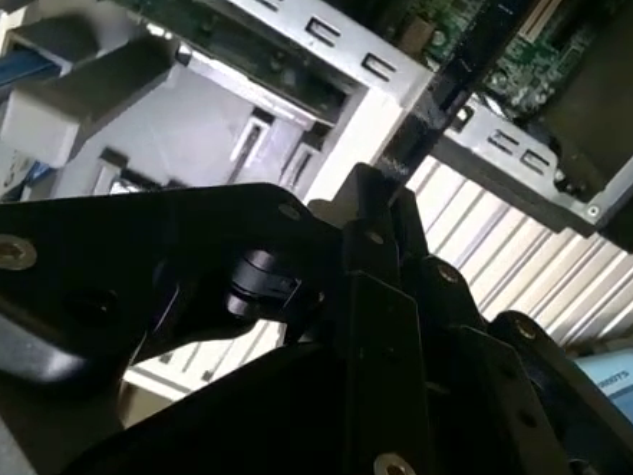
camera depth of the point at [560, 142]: 12 inches.
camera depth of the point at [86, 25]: 14 inches.
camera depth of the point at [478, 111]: 8 inches.
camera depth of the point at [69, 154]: 10 inches.
